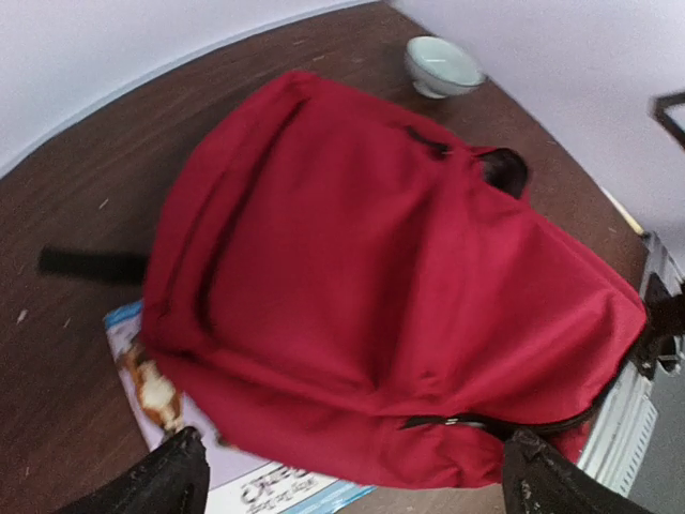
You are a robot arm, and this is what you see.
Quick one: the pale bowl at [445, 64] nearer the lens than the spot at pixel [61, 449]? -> No
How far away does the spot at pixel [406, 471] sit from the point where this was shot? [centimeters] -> Depth: 25.1 centimeters.
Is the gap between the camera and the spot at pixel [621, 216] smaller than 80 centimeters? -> Yes
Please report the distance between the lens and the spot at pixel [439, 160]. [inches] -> 11.7 inches or so.
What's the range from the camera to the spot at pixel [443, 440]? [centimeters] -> I'd say 27.0 centimeters.
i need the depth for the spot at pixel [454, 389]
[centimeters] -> 25.5 centimeters, roughly.
